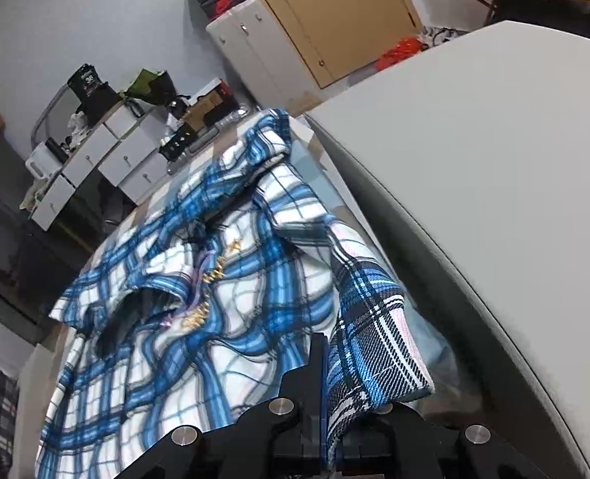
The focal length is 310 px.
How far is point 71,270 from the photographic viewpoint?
1703mm

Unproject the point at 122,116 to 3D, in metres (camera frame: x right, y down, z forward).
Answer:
(-0.902, -0.638, 1.364)

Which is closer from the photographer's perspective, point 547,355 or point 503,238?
point 547,355

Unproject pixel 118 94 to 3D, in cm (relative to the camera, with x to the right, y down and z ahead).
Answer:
(-95.8, -77.7, 136.3)

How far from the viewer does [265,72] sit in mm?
1326

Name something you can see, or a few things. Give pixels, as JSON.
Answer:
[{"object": "blue plaid shirt", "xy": [197, 315]}]

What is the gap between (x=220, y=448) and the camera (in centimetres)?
6.6

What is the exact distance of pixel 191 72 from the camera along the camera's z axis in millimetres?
1667

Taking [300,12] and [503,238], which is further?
[300,12]

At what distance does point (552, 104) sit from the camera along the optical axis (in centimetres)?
15.9

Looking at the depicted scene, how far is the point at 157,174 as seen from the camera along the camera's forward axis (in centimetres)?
154.4

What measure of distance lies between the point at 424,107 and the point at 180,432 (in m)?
0.277

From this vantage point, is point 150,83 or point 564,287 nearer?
point 564,287

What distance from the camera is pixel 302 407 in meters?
0.080

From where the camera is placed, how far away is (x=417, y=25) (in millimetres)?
1711

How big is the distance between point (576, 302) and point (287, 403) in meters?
0.119

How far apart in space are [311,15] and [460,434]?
212.1 centimetres

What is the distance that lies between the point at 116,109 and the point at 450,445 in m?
1.755
